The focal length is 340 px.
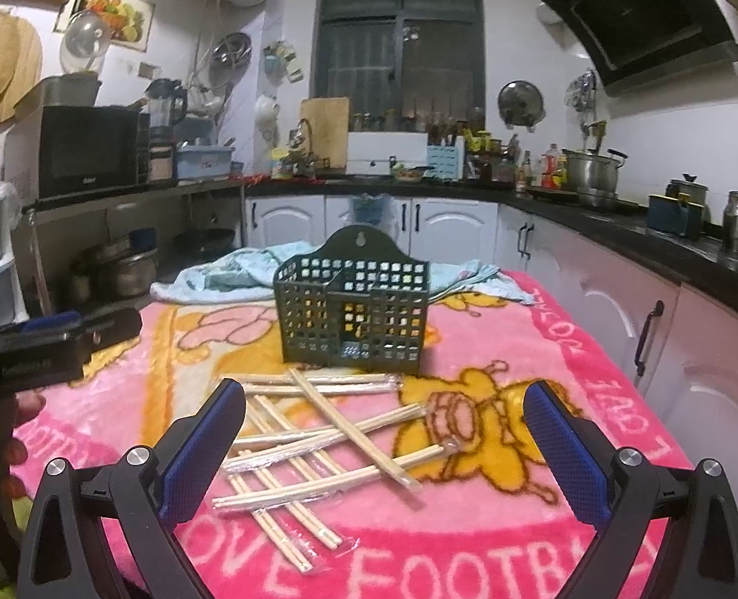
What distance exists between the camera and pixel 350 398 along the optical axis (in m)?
0.350

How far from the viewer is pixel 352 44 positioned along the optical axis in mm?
1888

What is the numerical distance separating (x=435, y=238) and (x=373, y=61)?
4.653 ft

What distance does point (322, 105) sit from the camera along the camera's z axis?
1.876 meters

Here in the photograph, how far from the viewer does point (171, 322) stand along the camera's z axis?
50.8 centimetres

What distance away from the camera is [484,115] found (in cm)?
178.5

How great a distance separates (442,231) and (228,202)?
108.2 cm

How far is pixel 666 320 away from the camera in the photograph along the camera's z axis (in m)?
0.356

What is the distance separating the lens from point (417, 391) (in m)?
0.363

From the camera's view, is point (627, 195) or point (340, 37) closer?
point (627, 195)

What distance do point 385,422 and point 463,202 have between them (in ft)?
4.462

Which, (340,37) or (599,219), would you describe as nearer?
(599,219)

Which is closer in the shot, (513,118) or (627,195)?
(627,195)

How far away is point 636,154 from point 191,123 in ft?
6.593

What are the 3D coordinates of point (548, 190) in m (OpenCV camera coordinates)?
(0.616, -0.373, 1.014)

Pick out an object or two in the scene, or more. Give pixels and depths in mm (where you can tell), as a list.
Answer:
- green basket (353,314)
- chopsticks (311,442): 273 mm
- pink blanket (500,564): 163 mm

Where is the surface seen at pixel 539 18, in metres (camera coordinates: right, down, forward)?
(1.088, -1.831, 1.429)

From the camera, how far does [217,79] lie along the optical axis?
1562 millimetres
